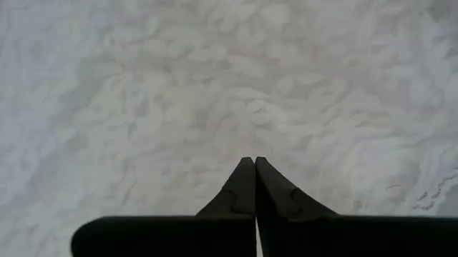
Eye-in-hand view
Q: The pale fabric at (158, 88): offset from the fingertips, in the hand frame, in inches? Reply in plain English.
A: It's 2.9 inches left, 0.7 inches up and 4.0 inches forward.
